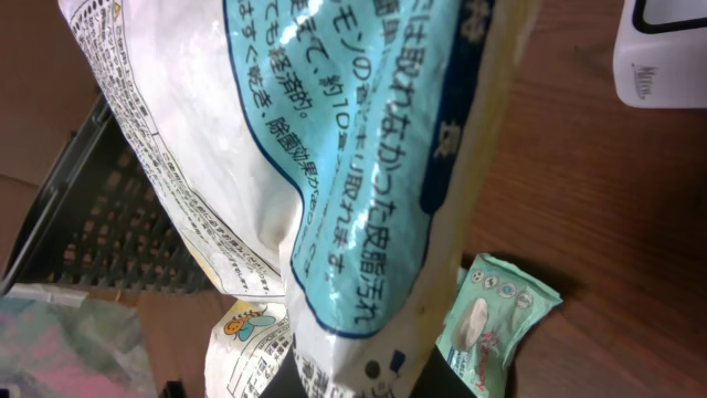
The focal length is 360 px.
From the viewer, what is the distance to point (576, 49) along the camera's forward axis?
352 millimetres

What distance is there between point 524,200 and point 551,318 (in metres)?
0.104

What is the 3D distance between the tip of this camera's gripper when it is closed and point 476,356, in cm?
21.8

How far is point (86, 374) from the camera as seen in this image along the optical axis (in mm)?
847

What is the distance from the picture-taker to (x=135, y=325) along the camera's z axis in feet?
2.859

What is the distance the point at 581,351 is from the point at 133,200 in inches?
19.70

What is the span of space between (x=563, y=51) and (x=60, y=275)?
638mm

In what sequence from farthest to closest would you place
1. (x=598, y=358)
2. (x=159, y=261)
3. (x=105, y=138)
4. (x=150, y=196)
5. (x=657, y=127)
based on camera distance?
(x=159, y=261)
(x=150, y=196)
(x=105, y=138)
(x=657, y=127)
(x=598, y=358)

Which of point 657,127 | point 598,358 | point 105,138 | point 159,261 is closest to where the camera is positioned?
point 598,358

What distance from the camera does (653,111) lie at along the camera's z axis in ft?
0.937

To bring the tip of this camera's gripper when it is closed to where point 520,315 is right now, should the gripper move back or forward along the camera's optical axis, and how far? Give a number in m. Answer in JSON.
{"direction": "forward", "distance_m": 0.178}

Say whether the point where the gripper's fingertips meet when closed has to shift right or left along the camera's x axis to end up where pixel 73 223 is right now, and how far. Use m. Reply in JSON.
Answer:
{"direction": "left", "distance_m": 0.330}

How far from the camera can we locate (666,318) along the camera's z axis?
0.768ft

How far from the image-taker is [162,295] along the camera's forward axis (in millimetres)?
781

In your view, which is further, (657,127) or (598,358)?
(657,127)

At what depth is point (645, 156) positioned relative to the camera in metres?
0.277

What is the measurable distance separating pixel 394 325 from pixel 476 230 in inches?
12.14

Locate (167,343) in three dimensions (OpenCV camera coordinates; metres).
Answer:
(-0.348, 0.277, 0.676)

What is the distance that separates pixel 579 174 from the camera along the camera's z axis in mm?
304

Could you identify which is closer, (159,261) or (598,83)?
(598,83)

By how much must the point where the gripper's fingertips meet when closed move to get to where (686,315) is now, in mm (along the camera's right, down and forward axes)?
(216, 41, 134)

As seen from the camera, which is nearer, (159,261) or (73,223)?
(73,223)

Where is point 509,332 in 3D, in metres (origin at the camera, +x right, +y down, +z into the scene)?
(0.123, 0.104, 0.275)

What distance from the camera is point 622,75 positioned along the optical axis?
276mm

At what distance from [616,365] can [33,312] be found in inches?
39.99

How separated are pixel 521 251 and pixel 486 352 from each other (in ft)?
0.304

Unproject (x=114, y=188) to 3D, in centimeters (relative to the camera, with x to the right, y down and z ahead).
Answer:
(-29.0, -1.1, 43.7)
